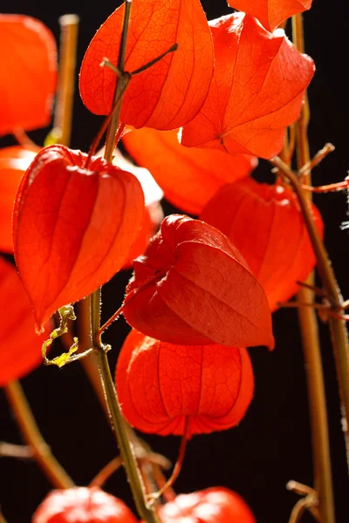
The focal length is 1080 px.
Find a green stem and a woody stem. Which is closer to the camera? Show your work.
Green stem: pixel (125, 442), depth ~ 32.1 cm
Woody stem: pixel (66, 79), depth ~ 47.3 cm
Depths: 32.1 < 47.3
Closer: green stem
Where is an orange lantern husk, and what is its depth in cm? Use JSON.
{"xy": [183, 385], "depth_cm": 34.1}
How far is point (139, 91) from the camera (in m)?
0.31
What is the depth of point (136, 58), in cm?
30.9
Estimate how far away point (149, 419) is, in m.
0.35
